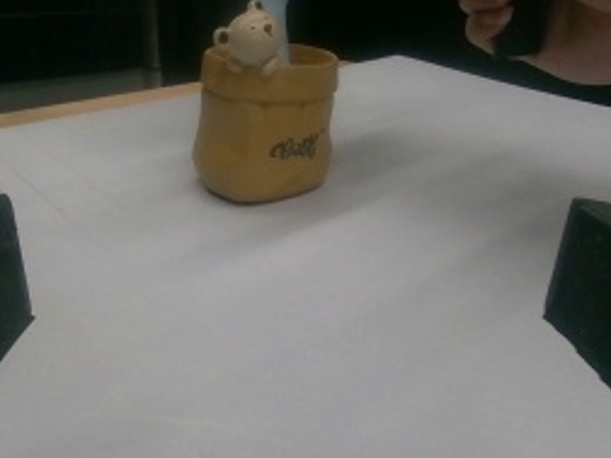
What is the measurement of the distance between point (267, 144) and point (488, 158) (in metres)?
0.284

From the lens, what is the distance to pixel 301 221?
40.8 cm

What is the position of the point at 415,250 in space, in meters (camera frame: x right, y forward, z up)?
(0.080, 0.397, -0.017)

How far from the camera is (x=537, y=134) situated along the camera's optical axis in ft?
2.150

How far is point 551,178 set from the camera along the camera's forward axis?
1.771 feet

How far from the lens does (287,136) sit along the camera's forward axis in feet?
1.305

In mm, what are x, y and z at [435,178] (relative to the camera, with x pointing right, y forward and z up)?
(121, 511, 48)

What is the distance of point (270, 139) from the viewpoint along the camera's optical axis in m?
0.378

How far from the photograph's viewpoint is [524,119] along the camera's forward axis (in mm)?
703

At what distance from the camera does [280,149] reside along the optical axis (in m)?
0.399

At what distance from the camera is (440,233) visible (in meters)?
0.423

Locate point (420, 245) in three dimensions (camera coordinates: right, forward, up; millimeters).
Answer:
(85, 403, -13)

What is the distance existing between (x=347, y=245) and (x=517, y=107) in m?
0.443

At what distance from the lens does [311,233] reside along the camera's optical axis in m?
0.395

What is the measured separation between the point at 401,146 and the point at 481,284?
241 millimetres
